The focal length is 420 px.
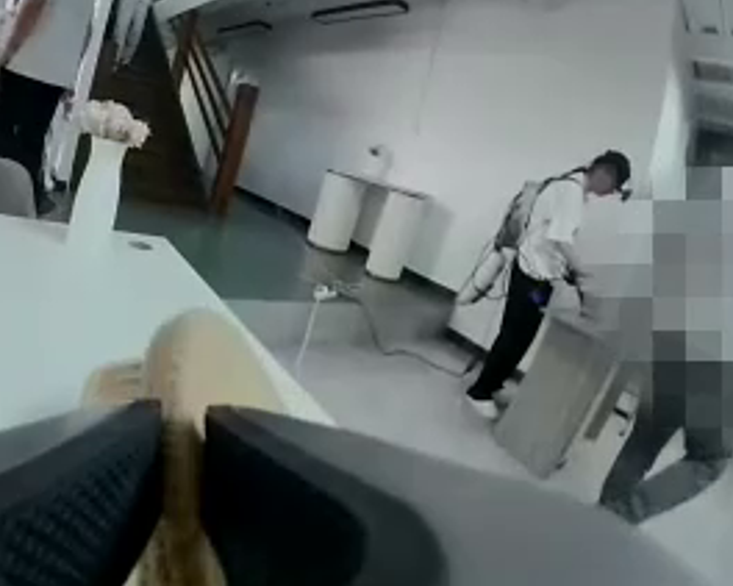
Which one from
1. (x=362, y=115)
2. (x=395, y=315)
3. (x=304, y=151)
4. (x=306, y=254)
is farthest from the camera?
(x=304, y=151)

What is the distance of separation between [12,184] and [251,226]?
106.52 inches

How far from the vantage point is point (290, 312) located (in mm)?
2350

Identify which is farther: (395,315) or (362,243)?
(362,243)

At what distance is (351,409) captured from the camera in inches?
82.93

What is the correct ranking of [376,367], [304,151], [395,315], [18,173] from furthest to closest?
[304,151] → [395,315] → [376,367] → [18,173]

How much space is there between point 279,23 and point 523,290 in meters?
4.196

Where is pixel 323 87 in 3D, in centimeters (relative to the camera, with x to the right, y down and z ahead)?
(-33.8, -211.6, 410.3)

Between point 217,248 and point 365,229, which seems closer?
point 217,248

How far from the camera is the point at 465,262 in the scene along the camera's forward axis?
3.378m

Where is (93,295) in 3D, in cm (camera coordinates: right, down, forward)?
(-40.8, 2.0, 55.1)

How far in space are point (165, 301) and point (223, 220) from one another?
3135 mm

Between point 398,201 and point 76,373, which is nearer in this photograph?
point 76,373

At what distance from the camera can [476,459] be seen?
2114mm

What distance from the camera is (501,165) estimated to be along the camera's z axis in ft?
10.295

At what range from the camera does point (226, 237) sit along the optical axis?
3.097 metres

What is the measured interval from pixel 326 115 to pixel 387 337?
7.870 ft

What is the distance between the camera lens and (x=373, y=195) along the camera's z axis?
3.815 meters

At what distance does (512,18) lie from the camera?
2.920 m

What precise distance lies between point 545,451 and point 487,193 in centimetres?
181.8

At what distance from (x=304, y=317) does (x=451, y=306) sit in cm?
142.0

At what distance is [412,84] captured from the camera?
3516 mm

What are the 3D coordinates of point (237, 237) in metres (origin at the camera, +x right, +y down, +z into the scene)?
(-0.993, -0.425, 3.201)
